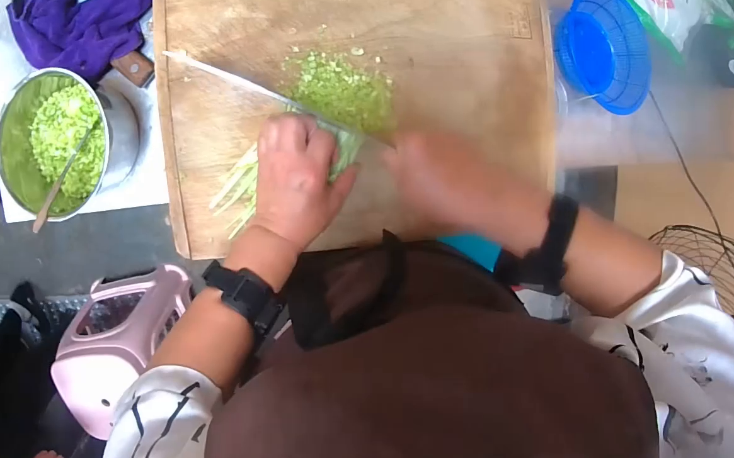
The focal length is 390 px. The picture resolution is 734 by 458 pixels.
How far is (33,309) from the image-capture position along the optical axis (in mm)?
1014

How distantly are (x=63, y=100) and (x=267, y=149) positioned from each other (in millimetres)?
256

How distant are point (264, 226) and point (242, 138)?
4.22 inches

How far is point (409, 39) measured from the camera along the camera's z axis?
0.399 metres

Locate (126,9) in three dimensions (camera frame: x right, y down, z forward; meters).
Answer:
(-0.263, -0.247, 0.322)

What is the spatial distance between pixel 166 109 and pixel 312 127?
0.166 meters

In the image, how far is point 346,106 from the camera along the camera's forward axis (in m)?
0.392

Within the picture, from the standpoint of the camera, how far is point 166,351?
28.6 centimetres

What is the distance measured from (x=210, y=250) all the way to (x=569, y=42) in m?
0.567

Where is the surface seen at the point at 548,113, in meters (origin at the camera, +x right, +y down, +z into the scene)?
(0.249, -0.150, 0.466)

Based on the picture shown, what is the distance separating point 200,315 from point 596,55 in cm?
63.2

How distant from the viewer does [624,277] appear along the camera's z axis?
254 millimetres

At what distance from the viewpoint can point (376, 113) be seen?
1.340 feet

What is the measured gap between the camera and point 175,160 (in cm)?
38.2

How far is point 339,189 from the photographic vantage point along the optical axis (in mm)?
392

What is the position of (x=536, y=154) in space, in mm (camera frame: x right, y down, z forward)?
(230, -96, 481)

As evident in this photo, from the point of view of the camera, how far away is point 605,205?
1.234 metres
